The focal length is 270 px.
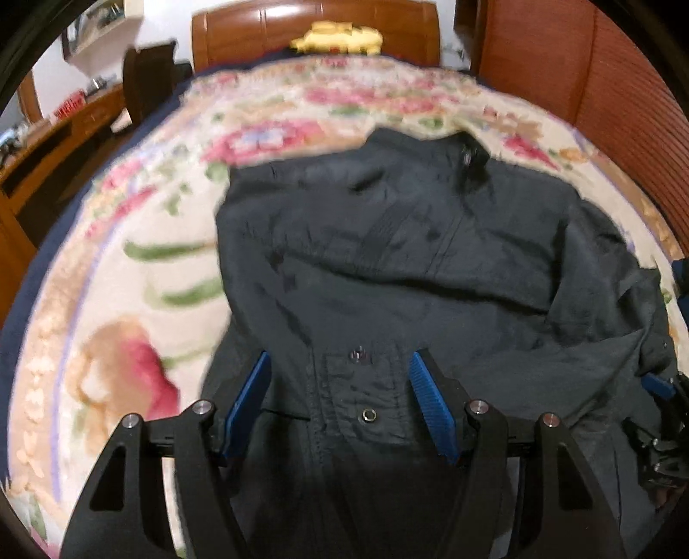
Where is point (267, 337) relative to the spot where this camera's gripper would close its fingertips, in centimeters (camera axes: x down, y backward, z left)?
(-0.5, -1.8, 4.3)

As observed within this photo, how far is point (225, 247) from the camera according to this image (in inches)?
7.05

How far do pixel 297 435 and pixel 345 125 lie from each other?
0.46 m

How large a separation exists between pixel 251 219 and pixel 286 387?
0.13m

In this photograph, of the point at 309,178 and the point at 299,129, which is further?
the point at 299,129

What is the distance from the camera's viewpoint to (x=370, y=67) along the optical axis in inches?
34.45

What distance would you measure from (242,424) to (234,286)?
4.31 inches

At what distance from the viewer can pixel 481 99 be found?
2.053 ft

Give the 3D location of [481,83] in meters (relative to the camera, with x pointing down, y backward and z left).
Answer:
(-0.993, -0.873, -0.683)

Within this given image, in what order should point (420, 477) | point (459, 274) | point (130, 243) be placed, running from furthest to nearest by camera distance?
point (130, 243) → point (459, 274) → point (420, 477)

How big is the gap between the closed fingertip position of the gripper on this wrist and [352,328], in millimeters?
32

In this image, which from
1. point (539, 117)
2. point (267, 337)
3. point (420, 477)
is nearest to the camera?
point (420, 477)

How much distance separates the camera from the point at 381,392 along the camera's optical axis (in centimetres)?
12.7

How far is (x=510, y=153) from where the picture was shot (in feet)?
1.22

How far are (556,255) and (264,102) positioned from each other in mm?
708

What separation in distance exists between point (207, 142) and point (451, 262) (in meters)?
0.47

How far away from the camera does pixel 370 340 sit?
0.15m

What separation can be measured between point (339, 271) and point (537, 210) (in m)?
0.27

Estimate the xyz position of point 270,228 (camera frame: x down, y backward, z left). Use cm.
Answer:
(-4.3, -19.1, 5.3)

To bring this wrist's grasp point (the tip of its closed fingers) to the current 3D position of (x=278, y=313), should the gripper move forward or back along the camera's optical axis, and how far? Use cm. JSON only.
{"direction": "forward", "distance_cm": 3.0}

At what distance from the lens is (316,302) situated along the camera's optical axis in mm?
172

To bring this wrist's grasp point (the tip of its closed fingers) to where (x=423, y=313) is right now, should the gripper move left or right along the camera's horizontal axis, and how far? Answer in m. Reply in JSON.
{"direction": "right", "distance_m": 0.054}

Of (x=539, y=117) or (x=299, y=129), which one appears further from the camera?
(x=539, y=117)

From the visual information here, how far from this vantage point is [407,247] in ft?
0.60

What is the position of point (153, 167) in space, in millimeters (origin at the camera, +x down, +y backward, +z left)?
(-221, -365, 350)

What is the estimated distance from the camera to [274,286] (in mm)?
171

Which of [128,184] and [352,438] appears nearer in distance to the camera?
[352,438]
